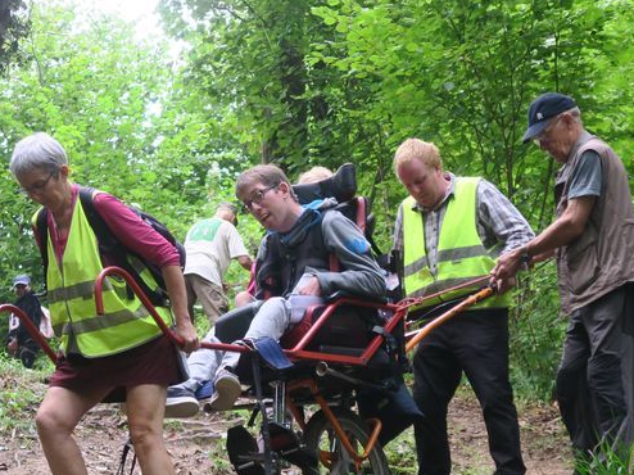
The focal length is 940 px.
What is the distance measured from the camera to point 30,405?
9514 millimetres

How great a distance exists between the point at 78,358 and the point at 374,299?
1.47 metres

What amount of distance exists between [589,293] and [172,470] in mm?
2259

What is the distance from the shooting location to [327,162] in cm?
1134

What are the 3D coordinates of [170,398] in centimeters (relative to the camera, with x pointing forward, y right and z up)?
(438, -69, -76)

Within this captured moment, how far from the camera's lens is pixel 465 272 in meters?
5.22

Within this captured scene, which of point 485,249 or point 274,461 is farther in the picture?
point 485,249

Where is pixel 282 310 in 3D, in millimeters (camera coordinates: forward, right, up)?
(4428, -161, -344)

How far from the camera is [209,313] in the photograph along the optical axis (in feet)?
34.1

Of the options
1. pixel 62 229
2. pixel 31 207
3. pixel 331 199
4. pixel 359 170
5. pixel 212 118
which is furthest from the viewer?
pixel 31 207

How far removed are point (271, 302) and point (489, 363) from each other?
139 centimetres

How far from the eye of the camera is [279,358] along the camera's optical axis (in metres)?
4.20

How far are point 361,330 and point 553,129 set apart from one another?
4.95 ft

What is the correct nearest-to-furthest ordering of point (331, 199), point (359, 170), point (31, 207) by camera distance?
1. point (331, 199)
2. point (359, 170)
3. point (31, 207)

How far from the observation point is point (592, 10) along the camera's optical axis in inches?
325

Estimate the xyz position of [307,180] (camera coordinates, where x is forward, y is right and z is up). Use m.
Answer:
(5.60, -0.06, 0.34)

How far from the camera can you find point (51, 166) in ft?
13.2

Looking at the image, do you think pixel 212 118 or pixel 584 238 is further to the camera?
pixel 212 118

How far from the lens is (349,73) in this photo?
9.35 metres

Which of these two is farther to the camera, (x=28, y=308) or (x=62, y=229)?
(x=28, y=308)

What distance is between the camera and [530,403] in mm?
8701

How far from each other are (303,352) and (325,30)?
27.2 ft

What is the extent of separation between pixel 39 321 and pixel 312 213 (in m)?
11.4
